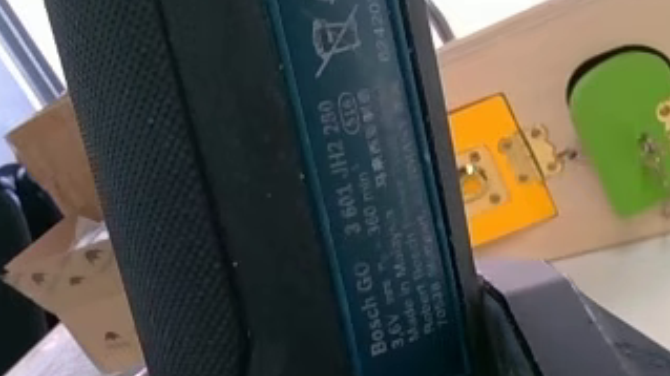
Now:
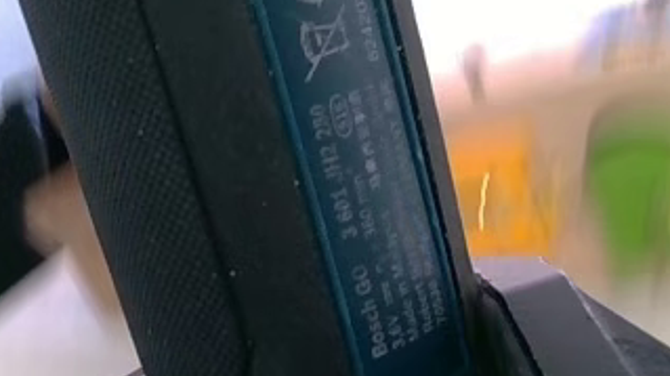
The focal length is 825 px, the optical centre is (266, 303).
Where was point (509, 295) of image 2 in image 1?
on the gripper
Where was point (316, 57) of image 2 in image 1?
moved
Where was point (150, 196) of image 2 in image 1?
on the gripper
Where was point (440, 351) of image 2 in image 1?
on the gripper
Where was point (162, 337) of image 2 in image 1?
on the gripper
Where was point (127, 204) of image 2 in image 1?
on the gripper
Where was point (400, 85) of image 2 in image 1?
on the gripper
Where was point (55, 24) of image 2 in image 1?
on the gripper
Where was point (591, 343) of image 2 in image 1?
on the gripper
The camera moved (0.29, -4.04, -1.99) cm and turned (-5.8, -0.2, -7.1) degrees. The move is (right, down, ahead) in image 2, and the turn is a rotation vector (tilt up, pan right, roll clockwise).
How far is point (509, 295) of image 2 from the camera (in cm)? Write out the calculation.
In image 1: it moves with the camera, so can't triangulate
Depth ≈ 7.4 cm
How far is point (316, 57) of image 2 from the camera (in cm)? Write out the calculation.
In image 1: it moved, so can't triangulate
Depth ≈ 6.3 cm
